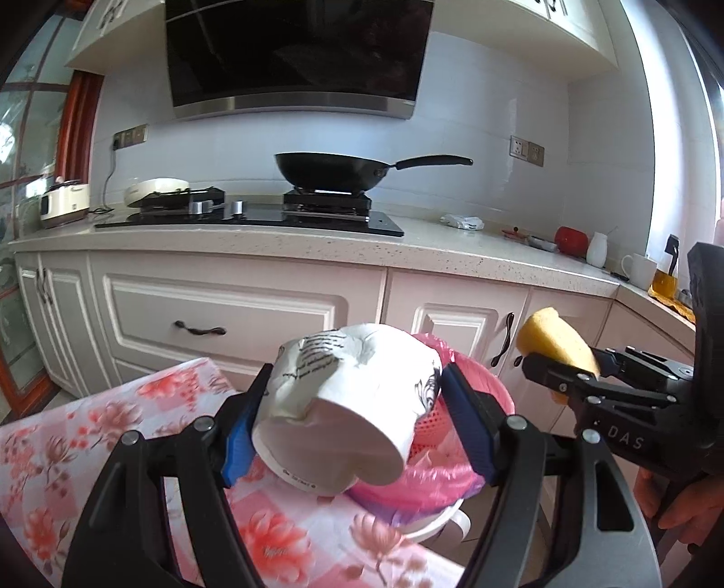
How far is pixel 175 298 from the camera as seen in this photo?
19.11 inches

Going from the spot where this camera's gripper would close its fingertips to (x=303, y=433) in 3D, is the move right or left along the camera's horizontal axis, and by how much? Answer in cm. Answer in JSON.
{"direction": "left", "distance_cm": 1.7}

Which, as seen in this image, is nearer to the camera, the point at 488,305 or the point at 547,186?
the point at 488,305

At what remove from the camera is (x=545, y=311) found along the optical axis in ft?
0.530

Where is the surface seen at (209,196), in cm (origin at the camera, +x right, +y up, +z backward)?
(-44.6, 29.9, -70.0)

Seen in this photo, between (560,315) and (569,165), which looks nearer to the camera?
(560,315)

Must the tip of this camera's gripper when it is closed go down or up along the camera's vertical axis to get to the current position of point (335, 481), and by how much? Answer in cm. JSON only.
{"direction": "down", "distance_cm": 3.4}

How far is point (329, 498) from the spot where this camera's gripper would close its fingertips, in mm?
196

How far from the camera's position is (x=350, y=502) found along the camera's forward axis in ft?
0.740

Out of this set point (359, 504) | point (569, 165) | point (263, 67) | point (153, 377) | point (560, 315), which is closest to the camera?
point (359, 504)

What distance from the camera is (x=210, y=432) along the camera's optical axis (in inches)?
2.57

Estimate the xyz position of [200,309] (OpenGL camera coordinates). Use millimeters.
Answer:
(-322, -24, -495)

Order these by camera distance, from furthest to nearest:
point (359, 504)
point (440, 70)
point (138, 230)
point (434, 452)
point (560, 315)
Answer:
1. point (440, 70)
2. point (560, 315)
3. point (138, 230)
4. point (434, 452)
5. point (359, 504)

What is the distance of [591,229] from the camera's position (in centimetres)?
77.3

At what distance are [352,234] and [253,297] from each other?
0.705 feet

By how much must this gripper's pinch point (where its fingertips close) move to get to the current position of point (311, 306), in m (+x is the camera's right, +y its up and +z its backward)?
(-0.089, 0.019, -0.366)

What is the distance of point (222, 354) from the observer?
1.762 feet

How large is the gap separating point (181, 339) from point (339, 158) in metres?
0.528

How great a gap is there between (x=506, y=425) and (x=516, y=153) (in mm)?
1162

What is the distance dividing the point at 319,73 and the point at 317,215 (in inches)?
20.59

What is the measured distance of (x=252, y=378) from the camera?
1.832 feet

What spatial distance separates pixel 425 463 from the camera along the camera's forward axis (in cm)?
28.6

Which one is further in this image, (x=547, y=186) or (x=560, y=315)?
(x=547, y=186)

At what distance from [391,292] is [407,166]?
309 millimetres

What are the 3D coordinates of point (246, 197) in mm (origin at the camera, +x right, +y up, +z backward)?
(-421, 369, -926)

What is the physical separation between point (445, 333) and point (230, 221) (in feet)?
1.511

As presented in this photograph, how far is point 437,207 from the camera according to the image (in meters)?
0.968
